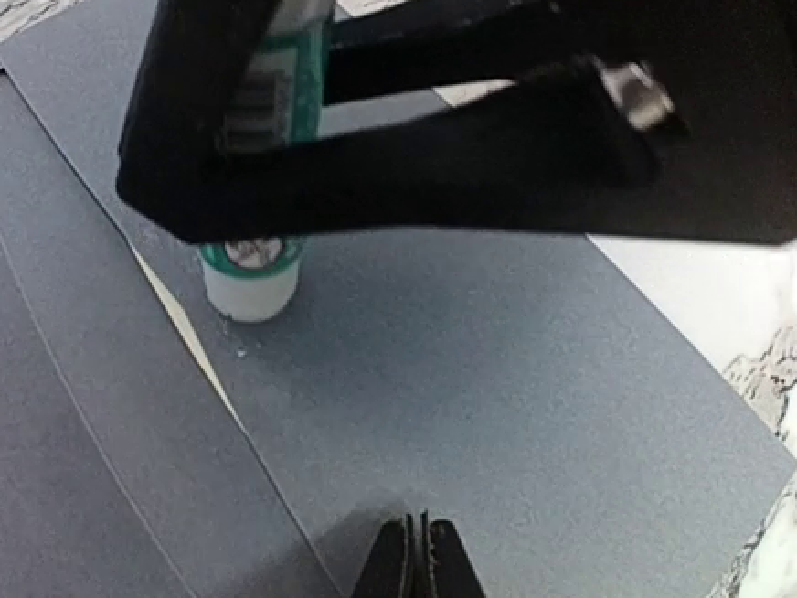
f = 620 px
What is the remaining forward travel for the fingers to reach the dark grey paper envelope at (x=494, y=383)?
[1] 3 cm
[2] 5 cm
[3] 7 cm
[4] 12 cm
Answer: [1] 3 cm
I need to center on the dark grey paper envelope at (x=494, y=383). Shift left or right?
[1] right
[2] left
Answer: [1] right
